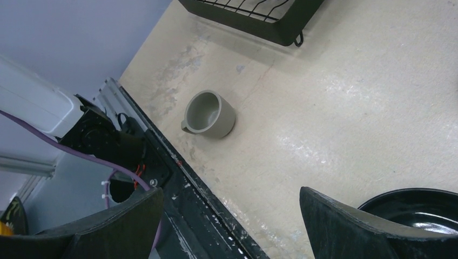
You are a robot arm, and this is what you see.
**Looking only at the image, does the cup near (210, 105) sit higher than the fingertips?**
Yes.

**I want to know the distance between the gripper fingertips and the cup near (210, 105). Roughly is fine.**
About 24 centimeters.

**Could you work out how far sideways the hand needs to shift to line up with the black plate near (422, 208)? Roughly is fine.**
18 centimeters to the right.

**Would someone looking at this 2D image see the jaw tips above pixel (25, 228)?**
Yes.

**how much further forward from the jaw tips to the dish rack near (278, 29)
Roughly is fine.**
About 23 centimeters.

